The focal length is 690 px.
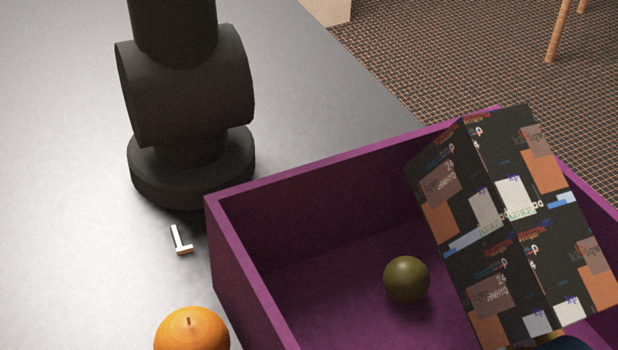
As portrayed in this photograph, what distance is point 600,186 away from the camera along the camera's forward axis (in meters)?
1.823

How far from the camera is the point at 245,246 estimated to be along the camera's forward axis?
2.014 ft

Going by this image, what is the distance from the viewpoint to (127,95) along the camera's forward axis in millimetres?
670

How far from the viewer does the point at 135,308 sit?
2.048ft

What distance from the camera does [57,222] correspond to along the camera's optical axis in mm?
698

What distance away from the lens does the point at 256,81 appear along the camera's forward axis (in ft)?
2.909

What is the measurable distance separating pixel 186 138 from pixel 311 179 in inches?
6.11

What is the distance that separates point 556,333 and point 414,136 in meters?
0.206

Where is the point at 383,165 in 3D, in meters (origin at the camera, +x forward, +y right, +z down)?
(0.630, 0.068, -0.009)

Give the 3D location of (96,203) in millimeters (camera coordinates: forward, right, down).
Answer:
(719, -221, 30)

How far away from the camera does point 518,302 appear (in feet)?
1.622

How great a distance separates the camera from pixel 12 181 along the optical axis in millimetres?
739

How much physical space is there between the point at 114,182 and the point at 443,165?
375 millimetres

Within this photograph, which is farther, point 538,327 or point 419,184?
point 419,184

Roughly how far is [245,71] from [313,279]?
8.13 inches

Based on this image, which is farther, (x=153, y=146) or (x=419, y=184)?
(x=153, y=146)

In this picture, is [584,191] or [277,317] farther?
[584,191]
